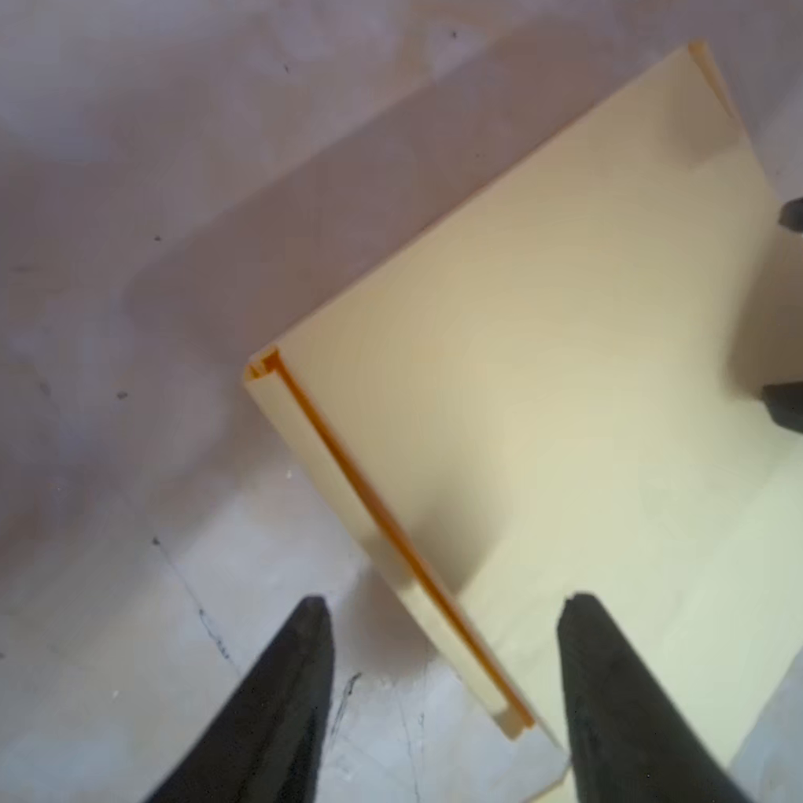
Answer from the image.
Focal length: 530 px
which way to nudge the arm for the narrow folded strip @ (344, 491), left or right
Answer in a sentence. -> In the photo, the narrow folded strip @ (344, 491) is found to the left of the gripper.
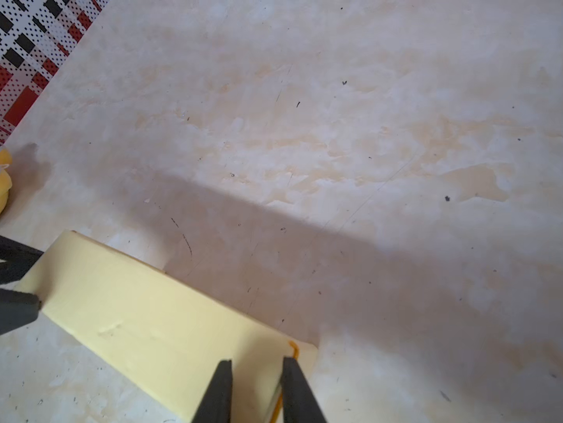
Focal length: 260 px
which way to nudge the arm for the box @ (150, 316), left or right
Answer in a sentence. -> In the photo, the box @ (150, 316) is found to the left of the gripper.
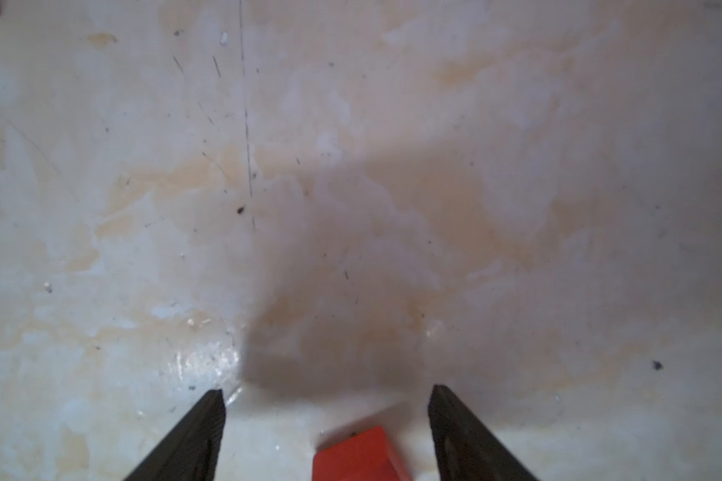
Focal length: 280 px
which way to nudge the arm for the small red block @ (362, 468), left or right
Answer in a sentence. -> In the photo, the small red block @ (362, 468) is found to the right of the gripper.
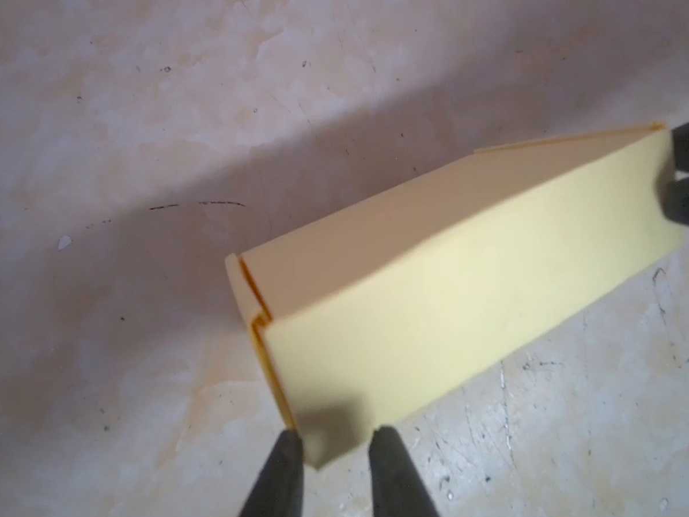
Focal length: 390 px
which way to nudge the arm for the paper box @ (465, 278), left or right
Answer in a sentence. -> In the photo, the paper box @ (465, 278) is found to the right of the gripper.
